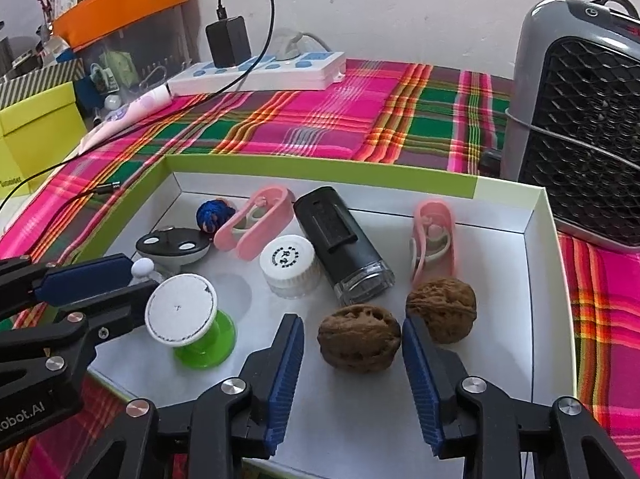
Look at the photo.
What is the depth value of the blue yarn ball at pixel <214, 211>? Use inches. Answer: around 7.0 inches
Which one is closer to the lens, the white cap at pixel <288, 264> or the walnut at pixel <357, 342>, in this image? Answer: the walnut
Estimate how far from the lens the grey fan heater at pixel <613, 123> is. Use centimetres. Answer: around 11.0 centimetres
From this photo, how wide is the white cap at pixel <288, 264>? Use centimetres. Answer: around 2.6 centimetres
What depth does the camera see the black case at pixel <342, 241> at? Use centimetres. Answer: around 14.8 centimetres
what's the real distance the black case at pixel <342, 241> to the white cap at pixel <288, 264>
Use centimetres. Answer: around 2.7 centimetres
